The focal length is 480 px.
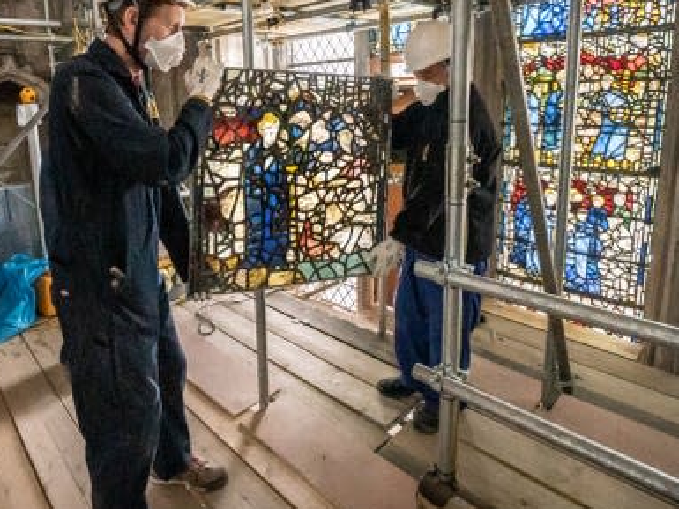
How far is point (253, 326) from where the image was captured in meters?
3.69

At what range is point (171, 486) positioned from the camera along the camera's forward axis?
2301mm

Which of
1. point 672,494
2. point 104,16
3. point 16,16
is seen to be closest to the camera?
point 672,494

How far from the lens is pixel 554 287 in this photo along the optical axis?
2162 mm

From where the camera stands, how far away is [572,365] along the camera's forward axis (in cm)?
305

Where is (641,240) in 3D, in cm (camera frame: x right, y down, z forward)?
(198, -10, 312)

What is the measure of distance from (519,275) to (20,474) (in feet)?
10.9

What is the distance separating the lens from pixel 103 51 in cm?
154

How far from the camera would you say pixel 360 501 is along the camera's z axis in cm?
215

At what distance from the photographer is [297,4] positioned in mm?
3451

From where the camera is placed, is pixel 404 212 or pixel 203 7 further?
pixel 203 7

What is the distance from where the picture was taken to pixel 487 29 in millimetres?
3339

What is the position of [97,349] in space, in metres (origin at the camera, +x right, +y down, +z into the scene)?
(-0.76, 0.29, 1.60)

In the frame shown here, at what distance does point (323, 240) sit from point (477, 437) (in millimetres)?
1129

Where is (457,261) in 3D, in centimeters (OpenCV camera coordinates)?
(38, 2, 154)

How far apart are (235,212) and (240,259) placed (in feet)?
0.68

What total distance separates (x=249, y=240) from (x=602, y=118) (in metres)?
2.52

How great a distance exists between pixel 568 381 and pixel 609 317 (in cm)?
177

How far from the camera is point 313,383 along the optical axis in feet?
9.83

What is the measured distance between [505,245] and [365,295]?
5.70 feet

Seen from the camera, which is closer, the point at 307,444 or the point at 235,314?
the point at 307,444

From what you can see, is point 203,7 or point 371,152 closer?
point 371,152

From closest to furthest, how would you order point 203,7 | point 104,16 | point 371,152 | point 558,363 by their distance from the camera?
point 104,16, point 371,152, point 558,363, point 203,7
